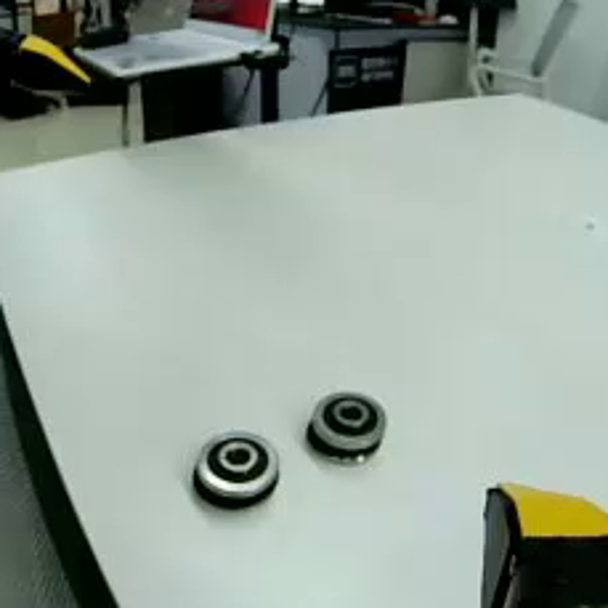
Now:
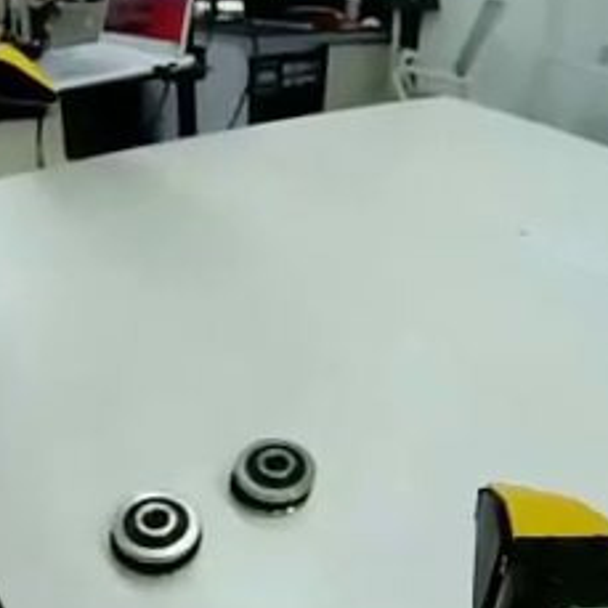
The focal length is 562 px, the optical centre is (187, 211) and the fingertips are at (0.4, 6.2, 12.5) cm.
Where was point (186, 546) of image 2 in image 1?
[265, 484]
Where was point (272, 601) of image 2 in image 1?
[342, 543]
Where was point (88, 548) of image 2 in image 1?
[173, 480]
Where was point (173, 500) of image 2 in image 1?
[254, 440]
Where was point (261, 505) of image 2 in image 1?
[334, 452]
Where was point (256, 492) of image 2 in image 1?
[331, 439]
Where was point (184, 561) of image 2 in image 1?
[262, 497]
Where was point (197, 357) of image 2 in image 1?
[276, 317]
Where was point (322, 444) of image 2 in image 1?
[391, 399]
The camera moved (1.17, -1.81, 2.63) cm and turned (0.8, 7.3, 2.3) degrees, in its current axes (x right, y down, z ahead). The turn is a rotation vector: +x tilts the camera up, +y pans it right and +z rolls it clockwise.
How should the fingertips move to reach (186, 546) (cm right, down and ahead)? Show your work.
Same point in image 1: (265, 484)
Lens distortion: too large to triangulate
Estimated depth ~ 22.3 cm
Right of the camera ~ 0.0 cm
Down from the camera ~ 15.2 cm
From the fingertips = (right, down, depth) - fingertips = (0.0, 15.2, 22.3) - (0.4, 6.2, 12.5) = (-0.4, 9.0, 9.8) cm
If I closed now, would that point be between the fingertips? no
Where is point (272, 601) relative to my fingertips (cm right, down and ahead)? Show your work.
Same point in image 1: (342, 543)
Lens distortion: too large to triangulate
Estimated depth ~ 20.9 cm
Right of the camera ~ 3.8 cm
Down from the camera ~ 17.7 cm
From the fingertips = (right, down, depth) - fingertips = (3.8, 17.7, 20.9) - (0.4, 6.2, 12.5) = (3.4, 11.5, 8.4) cm
If I closed now, would that point be between the fingertips? no
